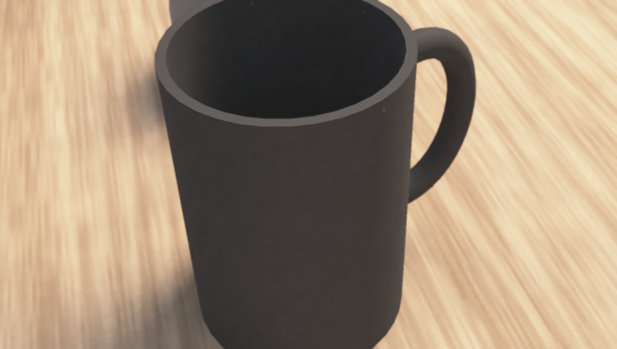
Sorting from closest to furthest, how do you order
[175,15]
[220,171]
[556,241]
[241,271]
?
[220,171], [241,271], [556,241], [175,15]

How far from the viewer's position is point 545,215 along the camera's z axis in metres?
0.308

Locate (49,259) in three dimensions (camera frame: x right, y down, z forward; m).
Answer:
(-0.096, 0.031, 0.299)

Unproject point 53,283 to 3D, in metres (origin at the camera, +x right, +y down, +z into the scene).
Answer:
(-0.091, 0.039, 0.290)

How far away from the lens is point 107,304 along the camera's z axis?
0.282 meters

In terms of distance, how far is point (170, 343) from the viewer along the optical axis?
0.881ft

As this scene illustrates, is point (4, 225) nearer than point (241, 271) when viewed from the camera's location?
No

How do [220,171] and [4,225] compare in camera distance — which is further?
[4,225]

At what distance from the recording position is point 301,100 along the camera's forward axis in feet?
0.889

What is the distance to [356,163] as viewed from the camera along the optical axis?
207 mm

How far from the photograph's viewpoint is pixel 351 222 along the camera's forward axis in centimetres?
22.0

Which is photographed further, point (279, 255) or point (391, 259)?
point (391, 259)

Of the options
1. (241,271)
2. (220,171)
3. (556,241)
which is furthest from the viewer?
(556,241)

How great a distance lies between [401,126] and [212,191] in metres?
0.053

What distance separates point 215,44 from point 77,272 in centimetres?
10.5

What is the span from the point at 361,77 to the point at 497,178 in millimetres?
97

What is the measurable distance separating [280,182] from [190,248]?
5.8 centimetres

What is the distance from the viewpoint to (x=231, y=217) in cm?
21.7

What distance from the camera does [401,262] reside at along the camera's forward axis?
0.259 metres

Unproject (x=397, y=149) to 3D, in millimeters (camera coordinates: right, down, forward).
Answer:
(24, -7, 218)

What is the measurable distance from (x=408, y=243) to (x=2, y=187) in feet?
0.543

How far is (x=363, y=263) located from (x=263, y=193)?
4.3 cm

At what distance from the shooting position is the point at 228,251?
228 millimetres
